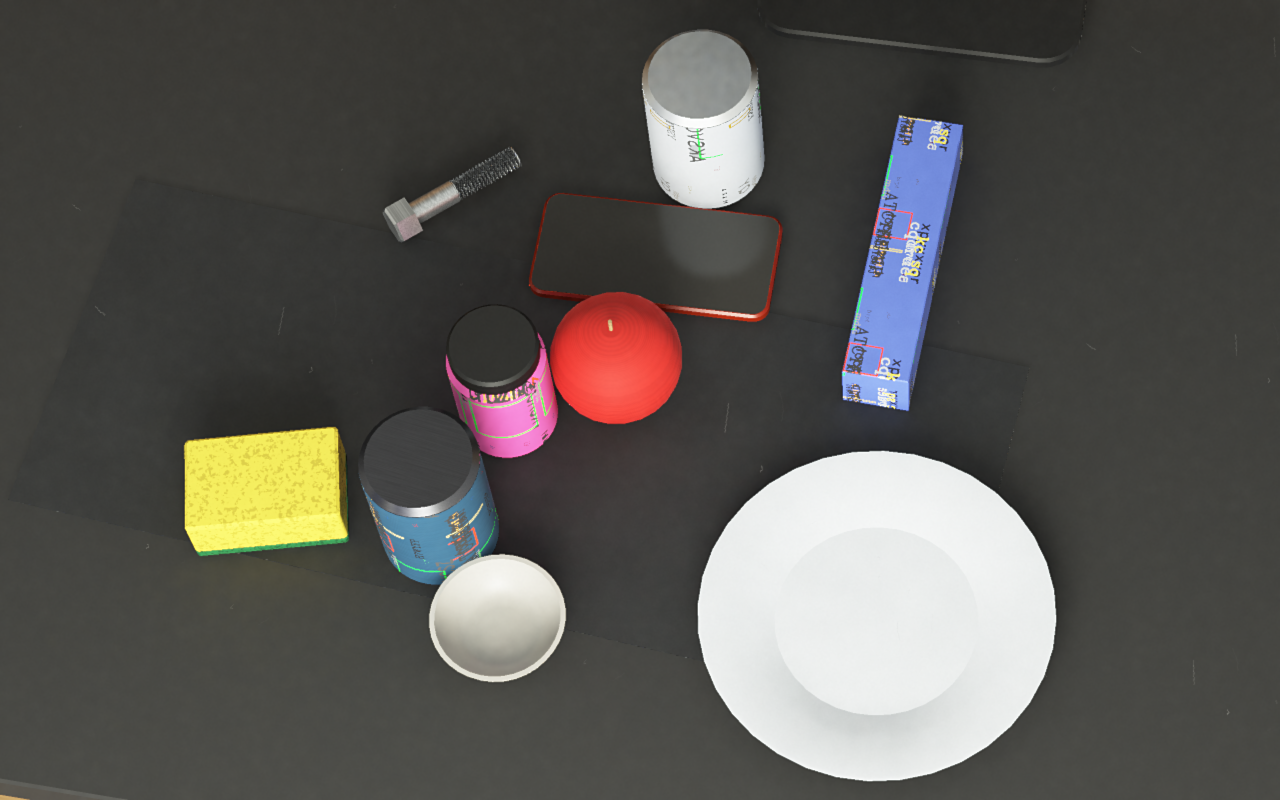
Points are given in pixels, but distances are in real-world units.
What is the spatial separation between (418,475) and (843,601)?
27.6 centimetres

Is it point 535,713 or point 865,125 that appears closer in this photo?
point 535,713

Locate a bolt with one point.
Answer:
(447,194)

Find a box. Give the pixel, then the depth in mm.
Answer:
(902,263), 2046 mm

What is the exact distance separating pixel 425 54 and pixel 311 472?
341 millimetres

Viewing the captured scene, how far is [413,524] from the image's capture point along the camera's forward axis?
1.928 m

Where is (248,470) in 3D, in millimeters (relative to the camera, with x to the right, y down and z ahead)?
(-245, 44, 2014)

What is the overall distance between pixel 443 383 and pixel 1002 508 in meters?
0.371

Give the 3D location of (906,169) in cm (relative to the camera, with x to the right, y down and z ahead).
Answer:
(17.2, -14.9, 207.7)

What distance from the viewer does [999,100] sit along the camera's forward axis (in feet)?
7.033

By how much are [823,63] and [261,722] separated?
0.586m

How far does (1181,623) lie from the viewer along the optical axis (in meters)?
1.966

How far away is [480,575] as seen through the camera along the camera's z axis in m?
1.997

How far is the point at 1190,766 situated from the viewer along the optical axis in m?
1.924

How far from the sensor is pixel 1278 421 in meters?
2.022

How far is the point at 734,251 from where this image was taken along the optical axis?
6.877ft

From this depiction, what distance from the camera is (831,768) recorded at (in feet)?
6.307
